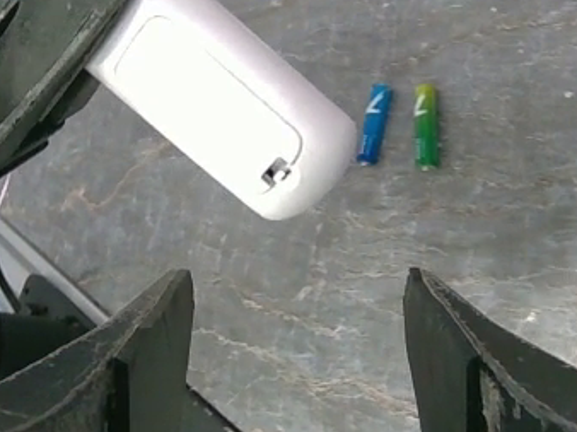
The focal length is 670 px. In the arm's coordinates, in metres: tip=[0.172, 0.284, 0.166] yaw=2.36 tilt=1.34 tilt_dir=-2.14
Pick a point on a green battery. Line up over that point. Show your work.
Green battery: at (424, 91)
Spot straight below the gripper: (569, 360)
Offset right in the picture ≈ -0.045 m
Offset up in the picture ≈ 0.133 m
Picture right, in the arm's axes = (cos(yaw), sin(yaw)) = (cos(2.36), sin(2.36)) = (-0.710, 0.704)
Picture up, in the arm's axes = (-sin(yaw), cos(yaw)) = (-0.704, -0.710)
Move = offset right × picture right + offset up × picture up = -0.045 × (-0.710, 0.704) + 0.133 × (-0.704, -0.710) = (-0.062, -0.126) m
Target = tip + move = (0.172, 0.284) + (-0.062, -0.126) = (0.110, 0.158) m
Length of the move = √((-0.062)² + (-0.126)²) = 0.140 m
Lined up to begin with (within 0.02 m)? 0.140 ≥ 0.02, so no
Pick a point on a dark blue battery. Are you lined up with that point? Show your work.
Dark blue battery: at (379, 105)
Spot straight below the gripper: (569, 360)
Offset right in the picture ≈ -0.072 m
Offset up in the picture ≈ 0.137 m
Picture right, in the arm's axes = (cos(yaw), sin(yaw)) = (cos(2.36), sin(2.36)) = (-0.710, 0.704)
Picture up, in the arm's axes = (-sin(yaw), cos(yaw)) = (-0.704, -0.710)
Move = offset right × picture right + offset up × picture up = -0.072 × (-0.710, 0.704) + 0.137 × (-0.704, -0.710) = (-0.045, -0.148) m
Target = tip + move = (0.172, 0.284) + (-0.045, -0.148) = (0.127, 0.136) m
Length of the move = √((-0.045)² + (-0.148)²) = 0.155 m
Lined up (within 0.02 m)? 0.155 ≥ 0.02, so no
